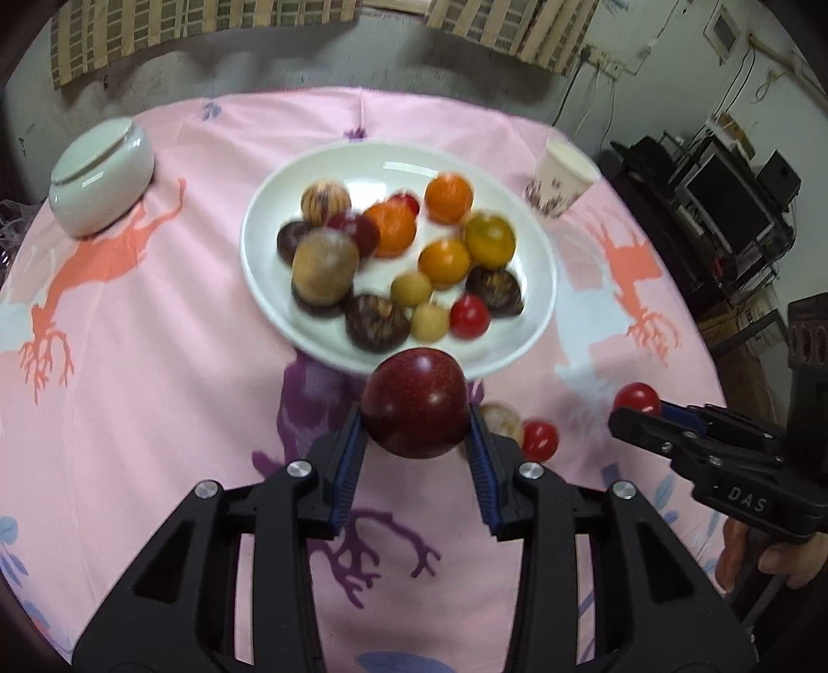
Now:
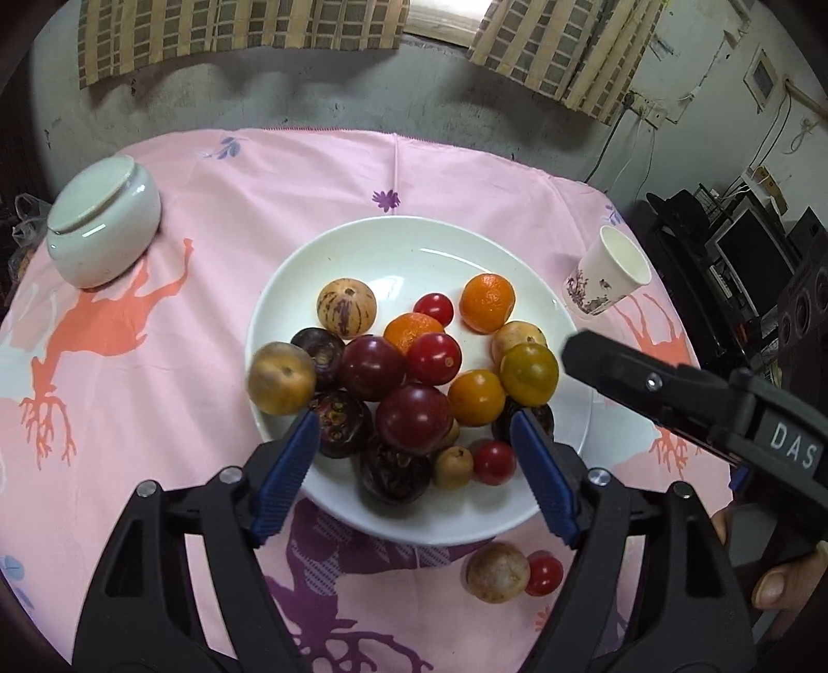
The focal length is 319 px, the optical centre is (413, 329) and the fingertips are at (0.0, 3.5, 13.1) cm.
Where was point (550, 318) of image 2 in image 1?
[509, 212]
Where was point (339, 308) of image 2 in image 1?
[320, 199]
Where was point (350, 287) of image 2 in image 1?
[329, 183]
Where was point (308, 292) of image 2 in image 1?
[290, 199]
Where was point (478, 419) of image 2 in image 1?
[448, 277]
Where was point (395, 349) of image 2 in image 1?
[369, 223]
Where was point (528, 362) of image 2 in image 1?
[485, 227]
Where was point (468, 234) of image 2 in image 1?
[430, 153]
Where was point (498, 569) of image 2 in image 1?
[490, 420]
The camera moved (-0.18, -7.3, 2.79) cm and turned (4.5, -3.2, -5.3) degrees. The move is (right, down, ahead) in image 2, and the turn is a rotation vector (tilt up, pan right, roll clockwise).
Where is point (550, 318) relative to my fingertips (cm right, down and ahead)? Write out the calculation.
Match in image 1: (509, 212)
Lens distortion: too large to triangulate
Depth: about 26.9 cm
Right of the camera: about 12.3 cm
Down from the camera: about -1.0 cm
Offset = (right, down, depth) - fingertips = (12.3, -1.0, 26.9) - (0.0, 3.5, 13.1) = (12.3, -4.5, 13.8) cm
Between the fingers? no
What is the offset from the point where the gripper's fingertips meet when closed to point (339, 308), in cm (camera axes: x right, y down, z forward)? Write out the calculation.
Match in image 1: (320, 199)
Lens distortion: too large to triangulate
Depth: about 20.2 cm
Right of the camera = (x - centre x) * depth / focal length = (339 - 413) * 20.2 / 319 = -4.7 cm
Down from the camera = (y - centre y) * depth / focal length = (308 - 329) * 20.2 / 319 = -1.3 cm
Offset = (right, down, depth) - fingertips = (-4.7, -1.3, 20.2) - (0.0, 3.5, 13.1) = (-4.7, -4.8, 7.1) cm
Between the fingers? no
